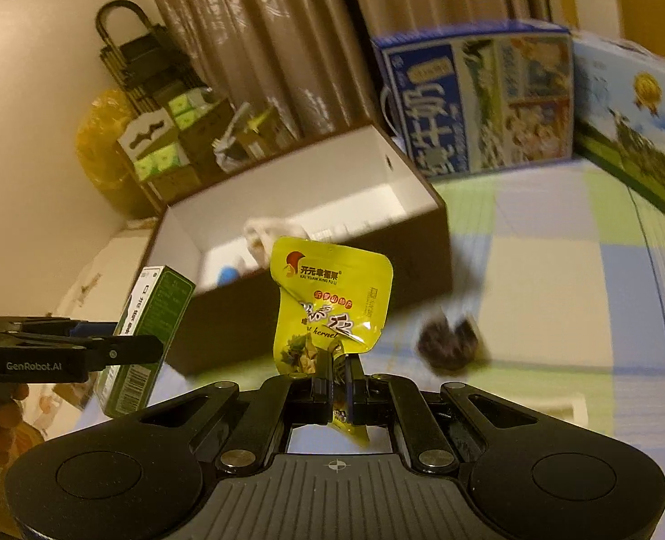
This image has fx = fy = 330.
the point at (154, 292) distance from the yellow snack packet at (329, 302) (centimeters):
13.2
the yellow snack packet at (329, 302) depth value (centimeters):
16.0
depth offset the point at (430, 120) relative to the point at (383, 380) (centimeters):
32.7
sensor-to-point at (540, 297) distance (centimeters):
30.9
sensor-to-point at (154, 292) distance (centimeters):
21.1
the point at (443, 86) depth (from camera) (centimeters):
38.3
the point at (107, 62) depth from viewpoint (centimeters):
124.6
